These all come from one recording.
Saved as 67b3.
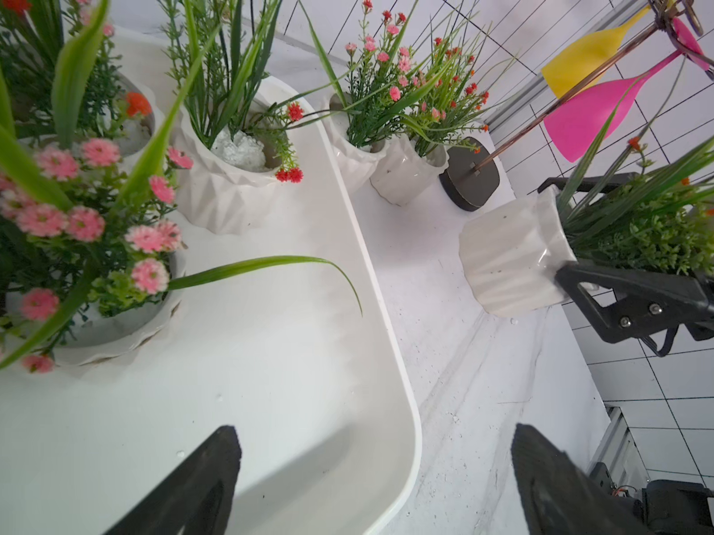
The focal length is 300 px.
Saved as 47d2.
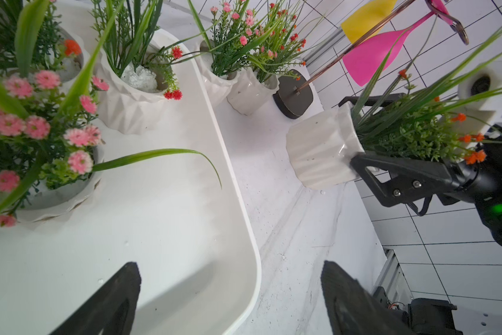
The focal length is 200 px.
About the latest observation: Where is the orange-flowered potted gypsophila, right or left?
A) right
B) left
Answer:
A) right
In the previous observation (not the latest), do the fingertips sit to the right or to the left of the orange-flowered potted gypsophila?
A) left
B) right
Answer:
A) left
